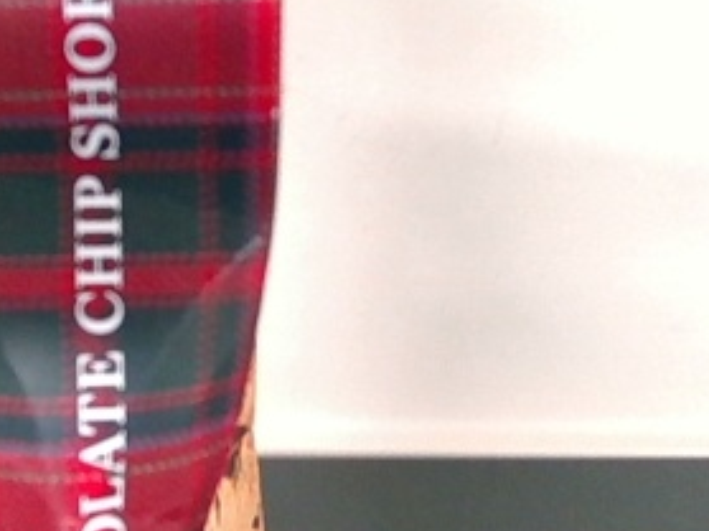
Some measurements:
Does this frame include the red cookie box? Yes
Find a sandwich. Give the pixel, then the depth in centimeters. Not in view
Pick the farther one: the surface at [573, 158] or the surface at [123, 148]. surface at [573, 158]
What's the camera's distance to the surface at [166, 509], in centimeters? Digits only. 8.8
